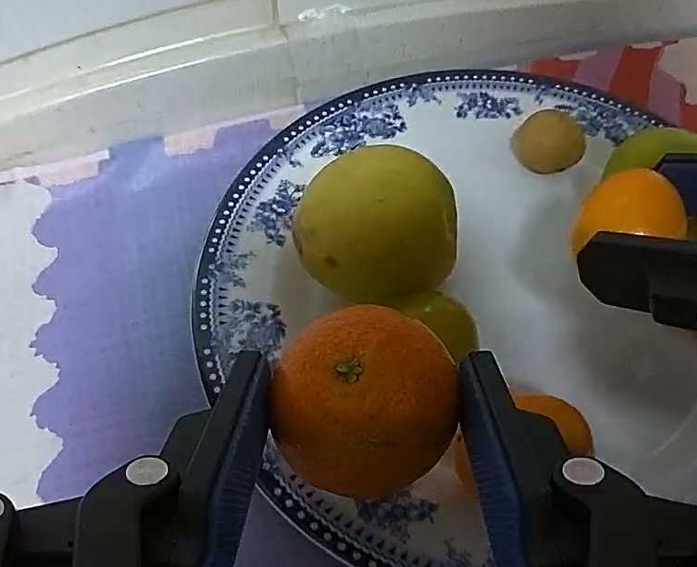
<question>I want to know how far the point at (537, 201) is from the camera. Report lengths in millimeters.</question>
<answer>202 millimeters</answer>
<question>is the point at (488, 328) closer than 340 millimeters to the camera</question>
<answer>yes</answer>
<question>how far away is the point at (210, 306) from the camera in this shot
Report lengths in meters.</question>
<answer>0.168 meters</answer>
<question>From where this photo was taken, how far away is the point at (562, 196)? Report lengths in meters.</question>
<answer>0.203 meters</answer>
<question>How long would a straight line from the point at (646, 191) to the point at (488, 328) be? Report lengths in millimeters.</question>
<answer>65 millimeters</answer>
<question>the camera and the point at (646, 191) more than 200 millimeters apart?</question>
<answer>no</answer>
